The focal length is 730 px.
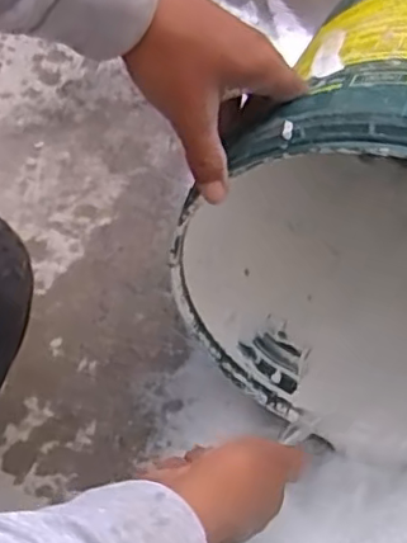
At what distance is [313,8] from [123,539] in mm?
1046

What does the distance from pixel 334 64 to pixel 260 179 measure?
0.193 metres

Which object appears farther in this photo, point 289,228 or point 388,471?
point 289,228

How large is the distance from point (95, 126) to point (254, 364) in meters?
0.429

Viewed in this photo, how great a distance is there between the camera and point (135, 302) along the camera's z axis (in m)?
0.723

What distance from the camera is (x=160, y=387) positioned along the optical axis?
2.189 feet

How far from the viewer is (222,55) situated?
0.395 m

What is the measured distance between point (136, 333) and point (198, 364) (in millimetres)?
72

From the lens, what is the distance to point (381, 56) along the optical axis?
48.1 centimetres

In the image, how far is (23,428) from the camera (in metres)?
0.660

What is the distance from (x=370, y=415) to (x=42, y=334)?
319mm

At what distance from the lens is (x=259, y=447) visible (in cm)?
45.0

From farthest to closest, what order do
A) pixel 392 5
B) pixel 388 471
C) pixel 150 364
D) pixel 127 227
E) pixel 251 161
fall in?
pixel 127 227 > pixel 150 364 > pixel 388 471 > pixel 392 5 > pixel 251 161

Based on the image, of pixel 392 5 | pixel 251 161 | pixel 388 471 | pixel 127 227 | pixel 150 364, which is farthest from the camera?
pixel 127 227

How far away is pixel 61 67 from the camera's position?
3.256ft

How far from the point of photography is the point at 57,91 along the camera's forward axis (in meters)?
0.958

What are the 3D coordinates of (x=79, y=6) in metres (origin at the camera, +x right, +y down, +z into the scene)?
(-0.062, -0.133, 0.366)

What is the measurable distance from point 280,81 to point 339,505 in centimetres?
34.6

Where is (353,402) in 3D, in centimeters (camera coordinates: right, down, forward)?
(12.7, 11.1, 61.0)

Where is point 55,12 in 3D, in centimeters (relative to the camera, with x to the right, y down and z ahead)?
(-7.5, -13.1, 36.9)

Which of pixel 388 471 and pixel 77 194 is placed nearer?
pixel 388 471

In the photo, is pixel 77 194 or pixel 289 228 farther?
pixel 77 194

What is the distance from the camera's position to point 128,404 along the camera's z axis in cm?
66.4
